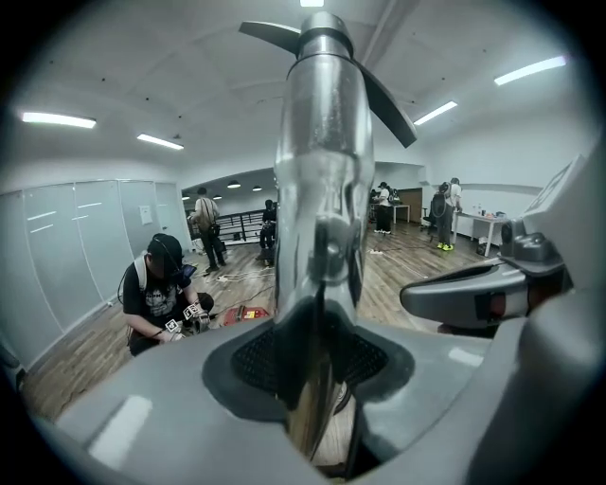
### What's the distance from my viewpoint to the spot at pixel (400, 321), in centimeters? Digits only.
105.1

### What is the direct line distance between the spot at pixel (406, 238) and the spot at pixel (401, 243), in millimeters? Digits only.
548

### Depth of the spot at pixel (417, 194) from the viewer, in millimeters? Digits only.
4413

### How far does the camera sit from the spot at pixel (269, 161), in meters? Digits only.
3.567

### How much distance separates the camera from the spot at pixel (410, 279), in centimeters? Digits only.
160.7

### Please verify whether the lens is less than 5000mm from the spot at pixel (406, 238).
yes

